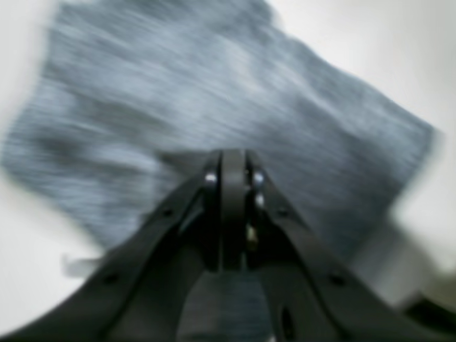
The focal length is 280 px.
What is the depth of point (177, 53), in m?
0.19
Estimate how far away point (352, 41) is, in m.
0.18
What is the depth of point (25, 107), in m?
0.19
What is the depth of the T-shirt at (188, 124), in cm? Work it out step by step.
True span ≈ 27.0 cm
Edge pixels: (19, 116), (431, 137)
Apparent span = √((431 − 19)² + (137 − 116)²) = 413 px
Distance from the camera = focal length × true span / apparent span = 280 × 27.0 / 413 = 18.3 cm
